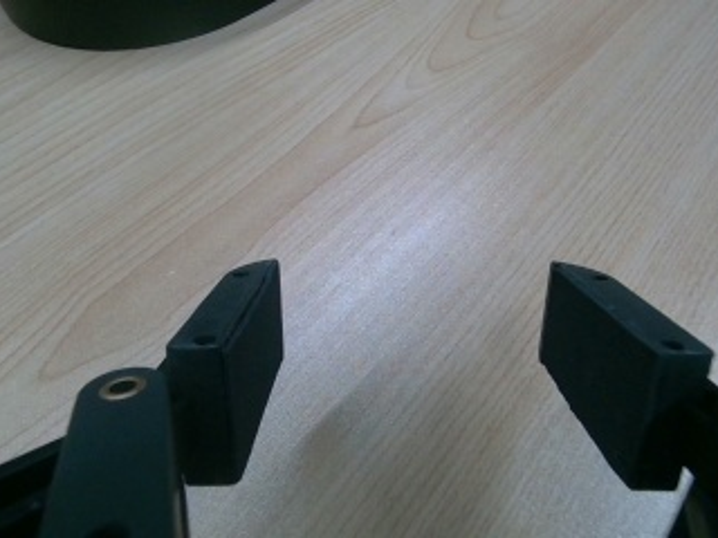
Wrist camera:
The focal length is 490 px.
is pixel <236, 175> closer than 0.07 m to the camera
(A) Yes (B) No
B

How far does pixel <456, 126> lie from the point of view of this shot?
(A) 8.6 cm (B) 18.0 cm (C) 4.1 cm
B

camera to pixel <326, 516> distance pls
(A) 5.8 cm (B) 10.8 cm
B

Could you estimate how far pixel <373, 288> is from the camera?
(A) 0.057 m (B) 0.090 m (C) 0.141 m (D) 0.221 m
C

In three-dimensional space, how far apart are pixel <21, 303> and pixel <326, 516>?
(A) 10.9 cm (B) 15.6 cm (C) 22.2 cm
A

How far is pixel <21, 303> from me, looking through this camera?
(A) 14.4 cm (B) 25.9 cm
A

